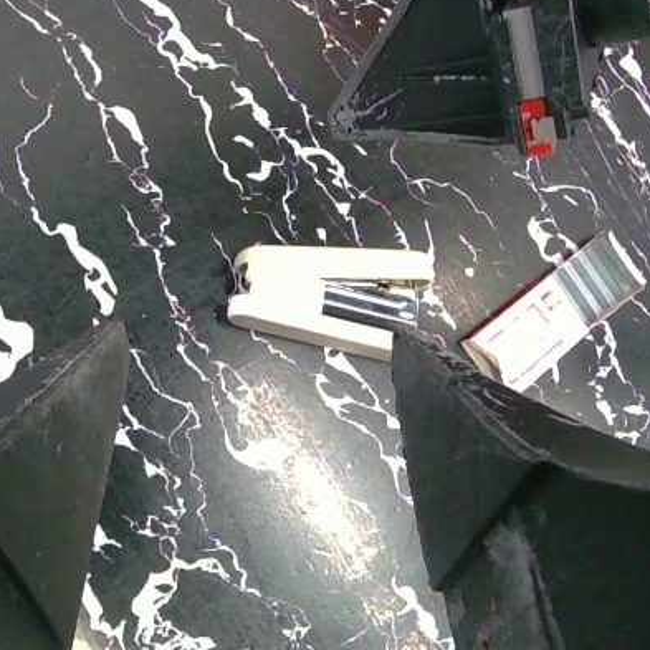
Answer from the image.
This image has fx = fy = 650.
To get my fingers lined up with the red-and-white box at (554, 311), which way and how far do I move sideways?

Estimate: 167 millimetres to the right.

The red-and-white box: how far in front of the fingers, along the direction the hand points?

I'd say 133 millimetres.

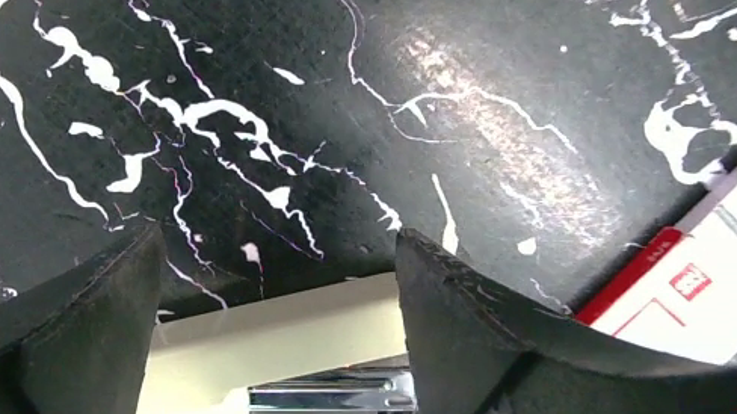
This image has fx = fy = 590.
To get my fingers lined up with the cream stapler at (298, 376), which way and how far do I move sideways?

Estimate: 6 millimetres to the right.

